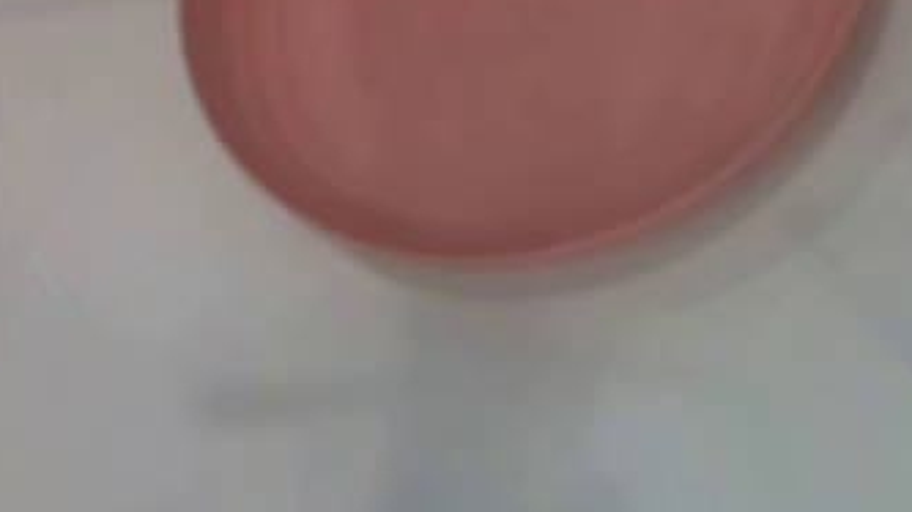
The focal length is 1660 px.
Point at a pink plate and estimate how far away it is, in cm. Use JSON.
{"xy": [497, 26], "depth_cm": 48.0}
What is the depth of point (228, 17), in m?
0.493
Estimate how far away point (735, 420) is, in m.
0.428
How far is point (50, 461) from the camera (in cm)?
47.5
